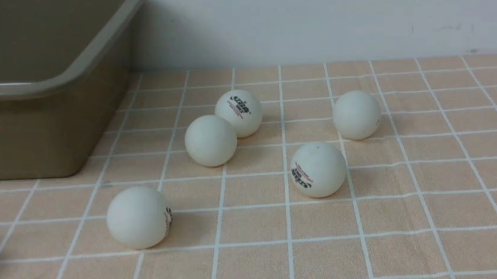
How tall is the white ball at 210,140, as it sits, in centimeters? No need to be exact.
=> 4 centimeters
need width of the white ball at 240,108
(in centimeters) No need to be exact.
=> 4 centimeters
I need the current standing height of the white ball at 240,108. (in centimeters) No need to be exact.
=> 4 centimeters
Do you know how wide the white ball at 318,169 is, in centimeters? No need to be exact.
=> 4 centimeters
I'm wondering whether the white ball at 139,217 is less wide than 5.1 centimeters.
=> yep
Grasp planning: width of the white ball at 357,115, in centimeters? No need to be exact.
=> 4 centimeters
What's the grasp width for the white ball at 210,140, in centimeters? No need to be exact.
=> 4 centimeters
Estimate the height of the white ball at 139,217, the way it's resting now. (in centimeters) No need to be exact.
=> 4 centimeters
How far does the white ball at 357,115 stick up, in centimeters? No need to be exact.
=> 4 centimeters
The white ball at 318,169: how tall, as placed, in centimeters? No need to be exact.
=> 4 centimeters
